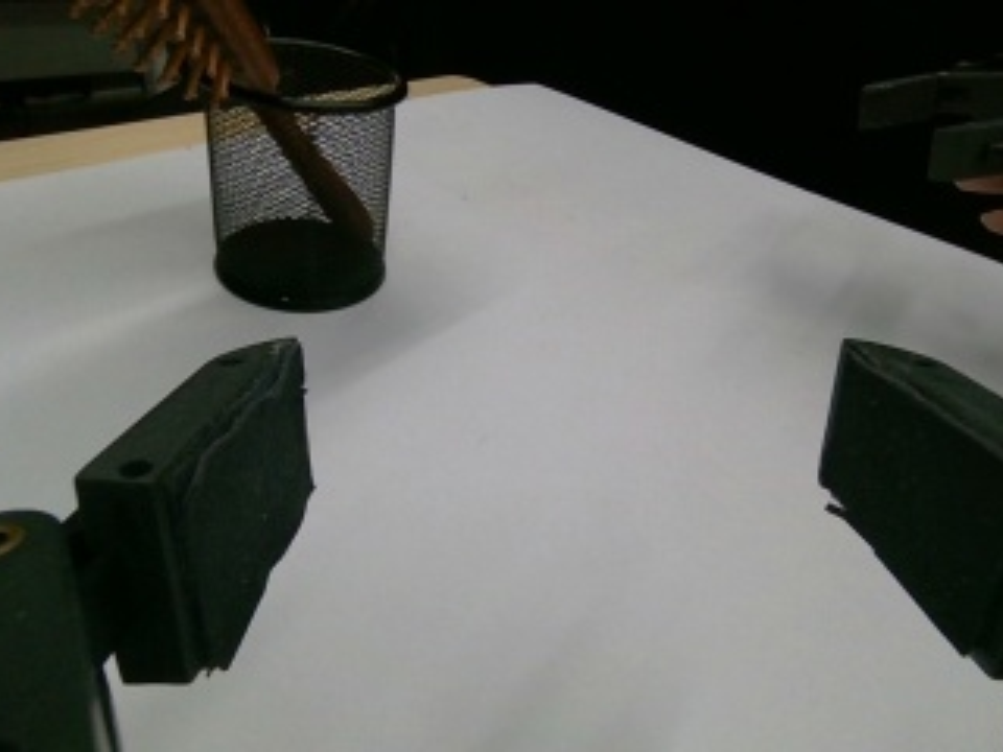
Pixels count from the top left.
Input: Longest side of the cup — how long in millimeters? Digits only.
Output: 128
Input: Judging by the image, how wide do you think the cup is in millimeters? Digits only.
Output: 74
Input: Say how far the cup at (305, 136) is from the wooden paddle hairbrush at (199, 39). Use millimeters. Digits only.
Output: 53
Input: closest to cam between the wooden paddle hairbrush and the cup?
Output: wooden paddle hairbrush
